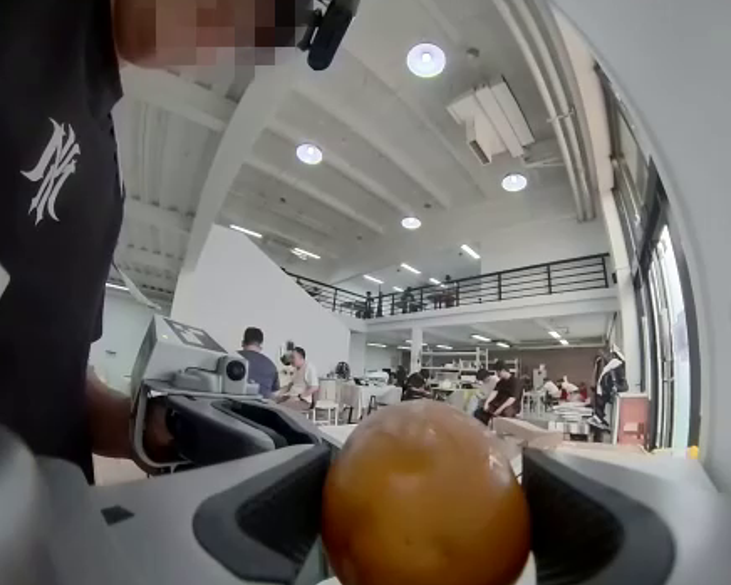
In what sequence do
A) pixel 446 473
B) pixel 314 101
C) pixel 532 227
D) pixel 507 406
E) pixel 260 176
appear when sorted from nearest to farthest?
pixel 446 473, pixel 507 406, pixel 314 101, pixel 532 227, pixel 260 176

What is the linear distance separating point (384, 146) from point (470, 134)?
6.327 feet

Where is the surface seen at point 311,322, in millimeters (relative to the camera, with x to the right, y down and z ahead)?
(-1295, 697, 6035)

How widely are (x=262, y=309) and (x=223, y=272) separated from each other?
3.447ft

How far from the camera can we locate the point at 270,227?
7.35 m

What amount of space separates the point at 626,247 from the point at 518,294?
2.55m

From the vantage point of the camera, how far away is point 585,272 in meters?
4.30

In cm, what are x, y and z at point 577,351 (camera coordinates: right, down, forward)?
(553.8, 145.0, 509.5)

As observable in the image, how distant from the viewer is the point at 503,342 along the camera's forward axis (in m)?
6.37

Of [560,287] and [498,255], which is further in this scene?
[498,255]

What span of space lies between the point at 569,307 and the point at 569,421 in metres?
2.62

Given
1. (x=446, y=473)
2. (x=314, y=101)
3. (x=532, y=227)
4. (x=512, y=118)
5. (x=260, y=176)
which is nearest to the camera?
(x=446, y=473)

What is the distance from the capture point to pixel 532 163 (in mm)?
4273

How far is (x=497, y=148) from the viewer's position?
4393 millimetres

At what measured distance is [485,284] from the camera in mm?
5777

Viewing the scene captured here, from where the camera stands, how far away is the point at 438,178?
5.68m

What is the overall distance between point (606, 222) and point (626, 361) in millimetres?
2643

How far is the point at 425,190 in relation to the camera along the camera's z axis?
6.10 metres

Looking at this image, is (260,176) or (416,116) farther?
(260,176)

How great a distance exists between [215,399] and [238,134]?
76.74 inches

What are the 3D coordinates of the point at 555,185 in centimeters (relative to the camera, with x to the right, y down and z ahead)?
(439.5, -275.1, 485.7)

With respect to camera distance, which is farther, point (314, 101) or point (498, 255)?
point (498, 255)

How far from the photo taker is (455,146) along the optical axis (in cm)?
474.1
